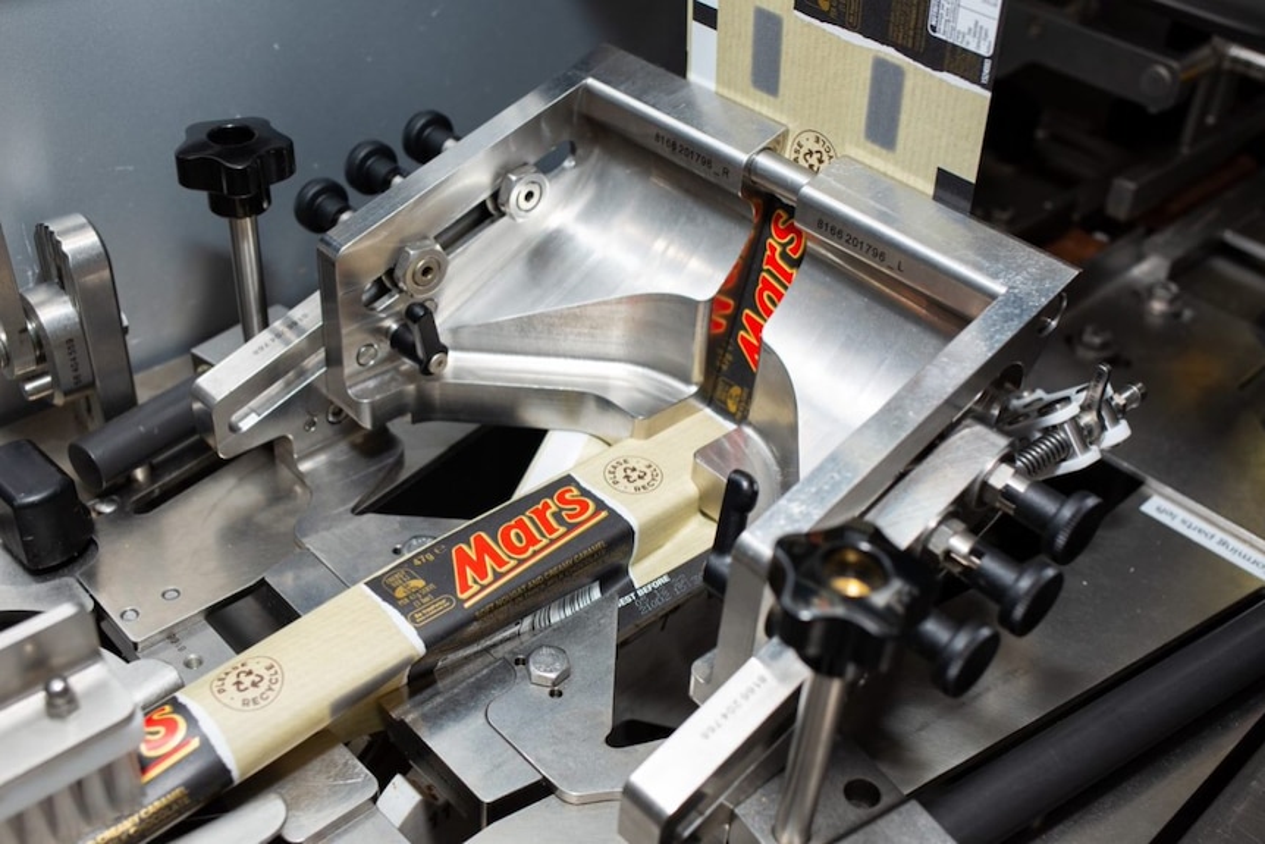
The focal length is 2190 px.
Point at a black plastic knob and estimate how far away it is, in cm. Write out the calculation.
Pixel: (847, 596)
Edges: (774, 589), (931, 606)
Apparent size = √((931 - 774)² + (606 - 589)²) = 158 px
Real size ≈ 4.9 cm
Depth = focal length × real size / apparent size = 2190 × 4.9 / 158 = 67.9 cm
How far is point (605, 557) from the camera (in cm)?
86.5
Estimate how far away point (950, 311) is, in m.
0.838
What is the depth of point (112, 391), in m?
0.936
